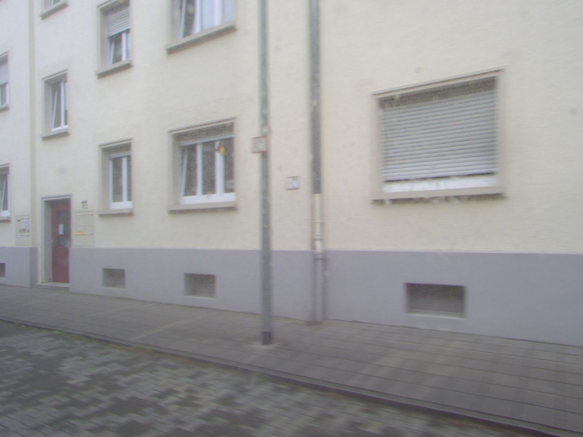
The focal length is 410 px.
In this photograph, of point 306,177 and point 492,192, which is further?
point 306,177

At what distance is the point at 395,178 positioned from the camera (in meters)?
6.05

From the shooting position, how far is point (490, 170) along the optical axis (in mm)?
5325

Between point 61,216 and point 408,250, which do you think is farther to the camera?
point 61,216

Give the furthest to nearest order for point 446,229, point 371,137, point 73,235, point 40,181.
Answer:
1. point 40,181
2. point 73,235
3. point 371,137
4. point 446,229

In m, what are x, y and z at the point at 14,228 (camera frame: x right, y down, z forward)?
(-7.79, 0.30, 12.01)

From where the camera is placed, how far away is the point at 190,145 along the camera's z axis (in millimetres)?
8289

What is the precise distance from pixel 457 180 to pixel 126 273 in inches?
278

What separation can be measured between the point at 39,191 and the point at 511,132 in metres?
11.5

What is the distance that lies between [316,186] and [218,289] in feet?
8.43

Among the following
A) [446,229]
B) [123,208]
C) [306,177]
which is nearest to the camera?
[446,229]

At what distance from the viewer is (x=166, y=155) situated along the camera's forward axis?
844 centimetres

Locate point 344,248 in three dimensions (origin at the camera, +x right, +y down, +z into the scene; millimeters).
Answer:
(837, 452, 6358)

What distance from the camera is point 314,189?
657cm

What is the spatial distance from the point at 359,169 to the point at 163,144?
4.34 meters

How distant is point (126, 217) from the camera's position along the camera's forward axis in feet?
30.0

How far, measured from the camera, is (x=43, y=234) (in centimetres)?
1136

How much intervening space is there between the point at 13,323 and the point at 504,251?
8.06 meters

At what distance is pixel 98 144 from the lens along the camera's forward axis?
32.1 ft

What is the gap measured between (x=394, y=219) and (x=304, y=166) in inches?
66.0

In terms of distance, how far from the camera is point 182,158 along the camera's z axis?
8.58m

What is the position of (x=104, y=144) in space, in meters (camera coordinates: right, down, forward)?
(-4.22, -1.60, 9.60)

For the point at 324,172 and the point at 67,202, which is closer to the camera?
the point at 324,172
